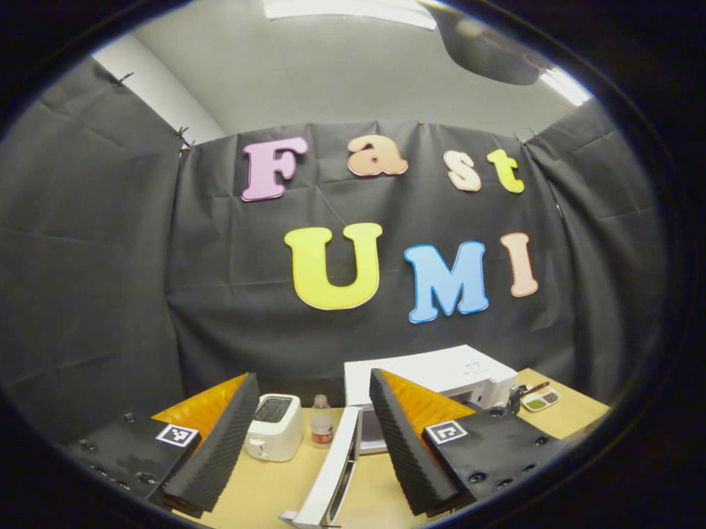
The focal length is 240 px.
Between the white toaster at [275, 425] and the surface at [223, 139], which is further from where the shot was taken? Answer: surface at [223, 139]
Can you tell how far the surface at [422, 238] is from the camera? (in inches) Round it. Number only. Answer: 35
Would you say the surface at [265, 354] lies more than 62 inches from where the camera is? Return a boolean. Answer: false
